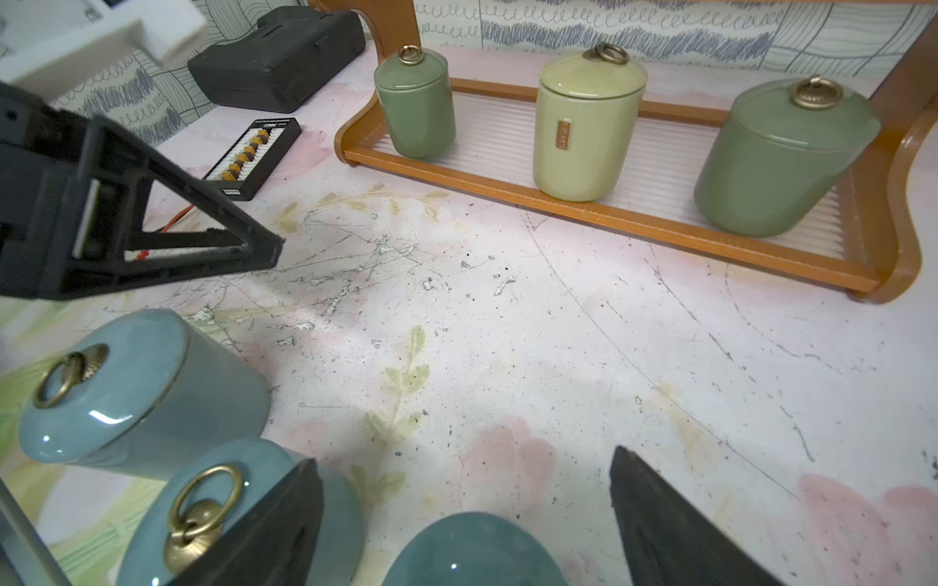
1. What width must the gripper clear to close on the sage green canister at 412,76 in cm?
7.1 centimeters
2. Can you tell how far the sage green canister at 412,76 is from the camera in cm?
30.4 centimeters
